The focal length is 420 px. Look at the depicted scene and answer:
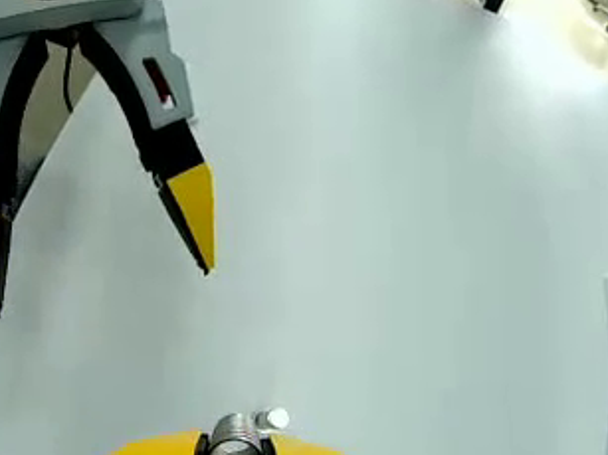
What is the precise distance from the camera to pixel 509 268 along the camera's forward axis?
35.1 cm

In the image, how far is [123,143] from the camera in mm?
328

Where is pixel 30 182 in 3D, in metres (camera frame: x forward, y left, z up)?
(0.304, 0.232, 0.040)

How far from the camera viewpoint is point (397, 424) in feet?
0.88

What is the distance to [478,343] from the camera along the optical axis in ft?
1.02

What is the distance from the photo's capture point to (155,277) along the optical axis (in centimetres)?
28.1

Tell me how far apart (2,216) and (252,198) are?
0.20m

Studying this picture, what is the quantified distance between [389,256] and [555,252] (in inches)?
7.72

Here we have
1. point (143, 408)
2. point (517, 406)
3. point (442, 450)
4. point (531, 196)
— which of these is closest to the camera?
point (143, 408)

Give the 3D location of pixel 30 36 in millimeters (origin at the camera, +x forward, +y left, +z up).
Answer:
(140, 114, 86)

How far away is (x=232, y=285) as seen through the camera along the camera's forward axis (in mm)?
291

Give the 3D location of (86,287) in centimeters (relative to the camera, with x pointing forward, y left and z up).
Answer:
(26.6, 15.2, -4.3)

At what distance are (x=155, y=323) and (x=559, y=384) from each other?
0.35 m

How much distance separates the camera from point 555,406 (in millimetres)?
300

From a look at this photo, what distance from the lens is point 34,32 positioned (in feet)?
0.46

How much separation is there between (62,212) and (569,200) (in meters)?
0.51

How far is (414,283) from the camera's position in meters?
0.32

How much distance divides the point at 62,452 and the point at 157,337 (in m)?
0.10

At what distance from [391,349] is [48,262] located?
260mm

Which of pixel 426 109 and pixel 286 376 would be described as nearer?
pixel 286 376

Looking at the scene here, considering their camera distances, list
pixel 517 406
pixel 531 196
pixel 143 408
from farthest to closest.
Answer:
pixel 531 196 → pixel 517 406 → pixel 143 408

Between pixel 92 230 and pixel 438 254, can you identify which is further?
pixel 438 254

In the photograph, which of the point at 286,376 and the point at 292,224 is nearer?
the point at 286,376
